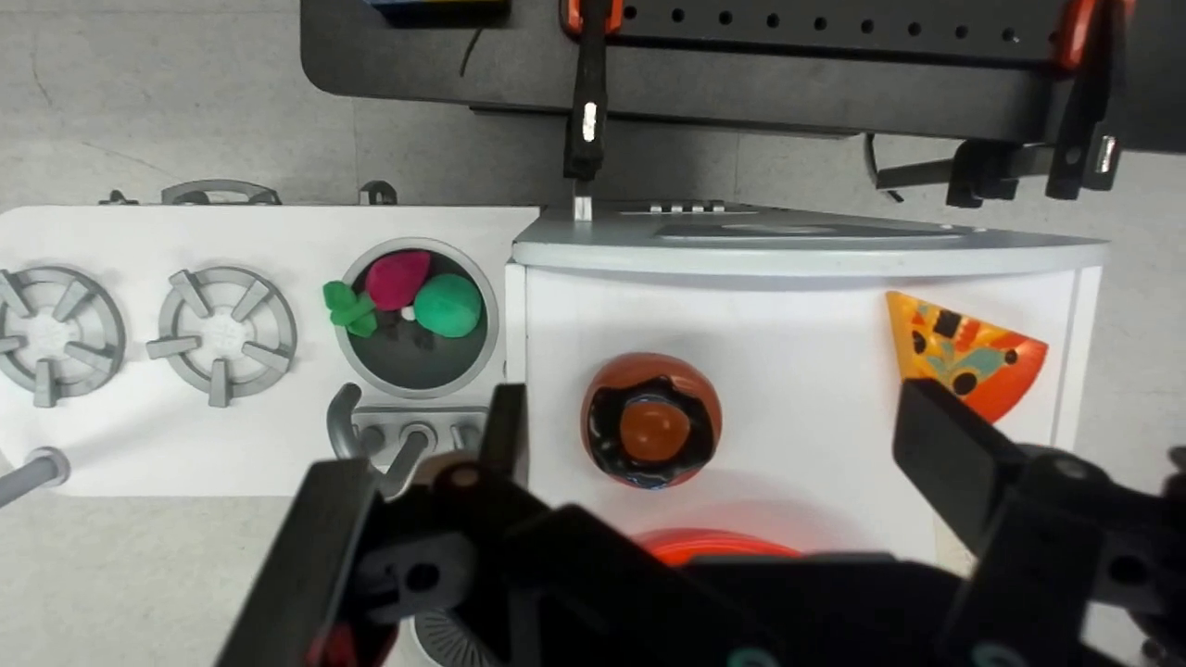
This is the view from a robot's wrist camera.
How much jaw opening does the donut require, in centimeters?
5.8
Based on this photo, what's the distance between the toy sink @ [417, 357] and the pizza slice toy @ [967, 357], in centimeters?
55.3
